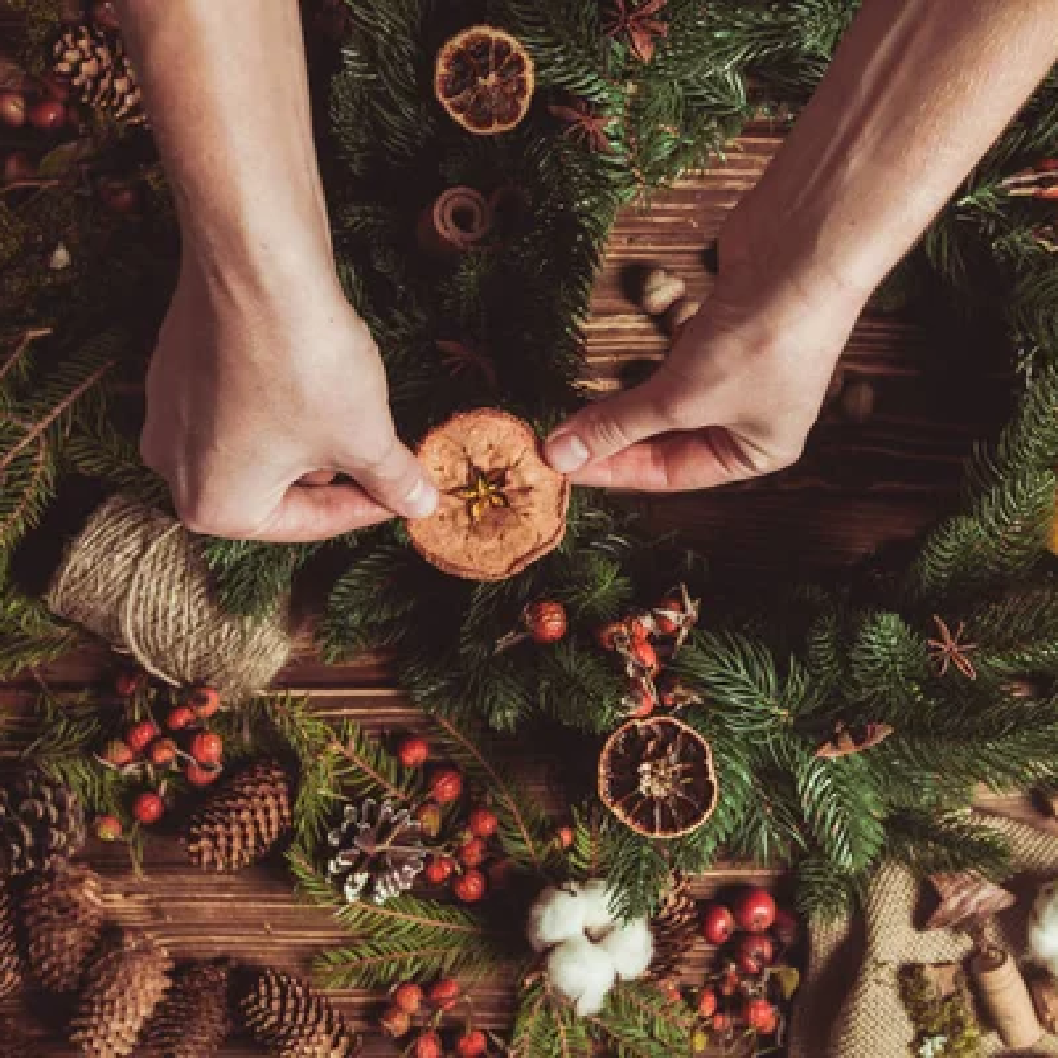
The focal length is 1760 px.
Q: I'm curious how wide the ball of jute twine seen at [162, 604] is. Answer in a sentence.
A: The breadth of the ball of jute twine seen at [162, 604] is about 5.7 cm.
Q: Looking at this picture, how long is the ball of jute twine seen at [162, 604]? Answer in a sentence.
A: The maximum extent of the ball of jute twine seen at [162, 604] is roughly 10.9 cm.
